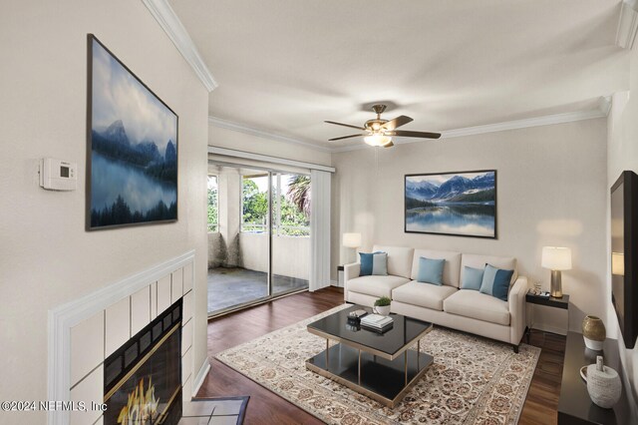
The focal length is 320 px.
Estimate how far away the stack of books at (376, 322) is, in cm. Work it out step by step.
Edges: (360, 320), (392, 324)
True size ~ 31.3 cm
Size in pixels = sqrt((392 - 360)**2 + (324 - 320)**2) = 32 px
Distance from the camera = focal length * true size / size in pixels = 320 * 31.3 / 32 = 313.0 cm
